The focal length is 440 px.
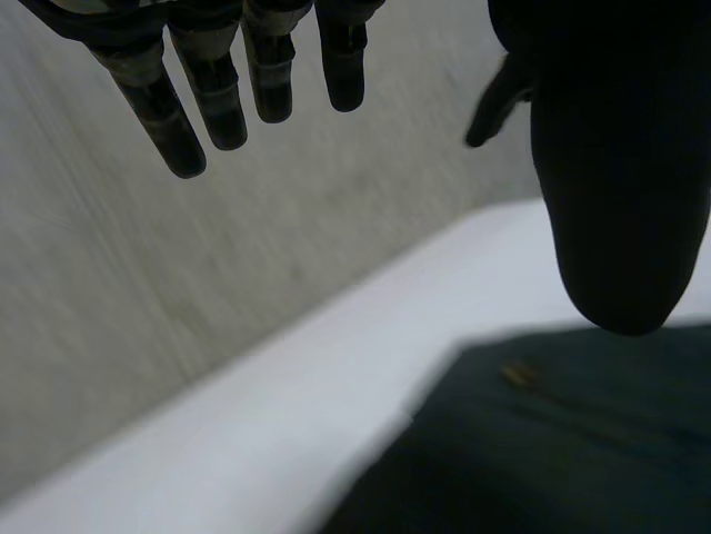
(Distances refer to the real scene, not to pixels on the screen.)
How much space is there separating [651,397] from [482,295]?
9.69 inches

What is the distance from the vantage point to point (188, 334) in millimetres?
619

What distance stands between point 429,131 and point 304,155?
0.287 meters

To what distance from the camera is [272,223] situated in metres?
0.688

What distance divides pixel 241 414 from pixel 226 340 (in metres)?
0.195

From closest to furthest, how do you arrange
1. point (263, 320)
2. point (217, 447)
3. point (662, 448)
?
point (662, 448)
point (217, 447)
point (263, 320)

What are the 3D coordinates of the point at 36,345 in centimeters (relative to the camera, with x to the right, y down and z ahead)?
(-38.7, 9.0, 52.2)

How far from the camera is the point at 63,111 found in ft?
1.766

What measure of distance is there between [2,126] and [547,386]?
0.636 metres

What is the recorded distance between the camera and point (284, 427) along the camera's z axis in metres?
0.410

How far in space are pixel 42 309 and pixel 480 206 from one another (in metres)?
0.800

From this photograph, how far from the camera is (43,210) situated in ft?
1.730

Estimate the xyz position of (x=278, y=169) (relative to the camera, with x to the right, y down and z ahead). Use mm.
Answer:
(-124, -161, 693)

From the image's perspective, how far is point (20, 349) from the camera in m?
0.514

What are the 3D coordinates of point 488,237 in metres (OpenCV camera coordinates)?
(0.212, -0.054, 0.704)

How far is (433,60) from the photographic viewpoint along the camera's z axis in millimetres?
875

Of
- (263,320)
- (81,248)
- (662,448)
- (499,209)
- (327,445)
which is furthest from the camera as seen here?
(499,209)

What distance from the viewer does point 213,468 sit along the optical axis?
0.393 m

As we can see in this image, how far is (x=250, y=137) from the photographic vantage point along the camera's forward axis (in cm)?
66.7

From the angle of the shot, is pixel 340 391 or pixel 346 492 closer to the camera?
pixel 346 492

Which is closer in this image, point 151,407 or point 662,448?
point 662,448

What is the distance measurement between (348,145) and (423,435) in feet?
1.859

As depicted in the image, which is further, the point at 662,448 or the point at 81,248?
the point at 81,248
